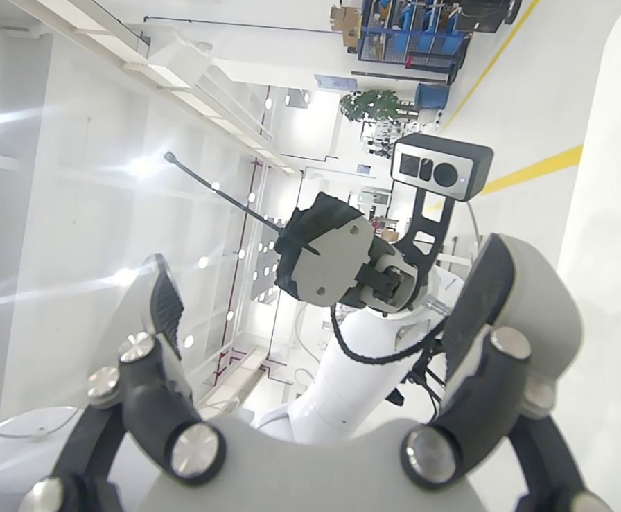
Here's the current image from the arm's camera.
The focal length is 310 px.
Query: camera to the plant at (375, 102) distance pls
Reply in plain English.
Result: Measured from the camera, the plant at (375, 102) is 524.7 centimetres away.
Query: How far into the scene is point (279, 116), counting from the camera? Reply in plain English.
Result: Looking through the camera, point (279, 116) is about 779.1 centimetres away.
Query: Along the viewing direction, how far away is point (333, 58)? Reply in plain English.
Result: The distance between the lens and point (333, 58) is 477.8 centimetres.
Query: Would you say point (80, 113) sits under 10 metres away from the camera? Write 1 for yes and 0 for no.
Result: 1
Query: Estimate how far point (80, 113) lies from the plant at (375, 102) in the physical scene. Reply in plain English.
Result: The distance of the plant at (375, 102) from point (80, 113) is about 461.1 centimetres.
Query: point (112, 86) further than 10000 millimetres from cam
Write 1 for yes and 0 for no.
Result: 0
